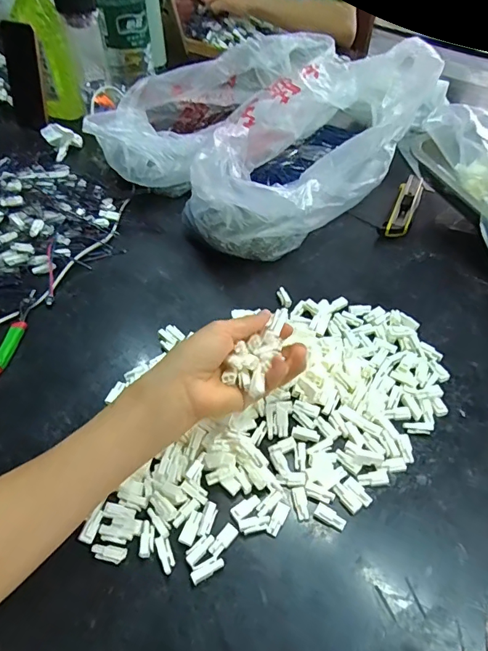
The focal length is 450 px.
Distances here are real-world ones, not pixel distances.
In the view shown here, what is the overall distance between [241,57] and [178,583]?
0.774 meters

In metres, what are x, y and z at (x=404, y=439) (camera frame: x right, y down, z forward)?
(0.144, 0.102, 0.405)

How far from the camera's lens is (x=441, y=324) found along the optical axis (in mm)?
508

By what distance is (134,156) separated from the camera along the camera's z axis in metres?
0.616

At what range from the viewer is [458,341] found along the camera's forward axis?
492mm

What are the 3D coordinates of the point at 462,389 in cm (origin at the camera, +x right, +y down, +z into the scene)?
(21.7, 6.4, 44.7)

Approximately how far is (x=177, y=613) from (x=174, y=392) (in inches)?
6.18

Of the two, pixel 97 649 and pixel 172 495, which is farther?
pixel 172 495

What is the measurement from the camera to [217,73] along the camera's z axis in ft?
2.418

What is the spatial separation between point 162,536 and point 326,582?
0.128 metres

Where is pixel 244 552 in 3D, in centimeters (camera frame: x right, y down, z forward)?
(0.1, 17.5, 34.7)

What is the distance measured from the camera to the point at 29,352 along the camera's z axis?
486mm

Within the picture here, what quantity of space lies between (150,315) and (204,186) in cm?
15.7

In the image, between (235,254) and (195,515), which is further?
(235,254)

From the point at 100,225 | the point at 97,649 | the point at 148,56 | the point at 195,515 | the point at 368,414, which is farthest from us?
the point at 148,56

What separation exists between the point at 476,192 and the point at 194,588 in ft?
1.812

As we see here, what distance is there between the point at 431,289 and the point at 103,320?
0.389 metres

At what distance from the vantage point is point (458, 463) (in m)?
0.396

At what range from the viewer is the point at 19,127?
0.917 meters

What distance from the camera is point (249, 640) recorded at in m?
0.309

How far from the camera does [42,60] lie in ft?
2.652

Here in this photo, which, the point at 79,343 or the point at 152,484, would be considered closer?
the point at 152,484

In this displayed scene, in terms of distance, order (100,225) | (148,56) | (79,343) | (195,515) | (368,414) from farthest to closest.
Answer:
(148,56) → (100,225) → (79,343) → (368,414) → (195,515)
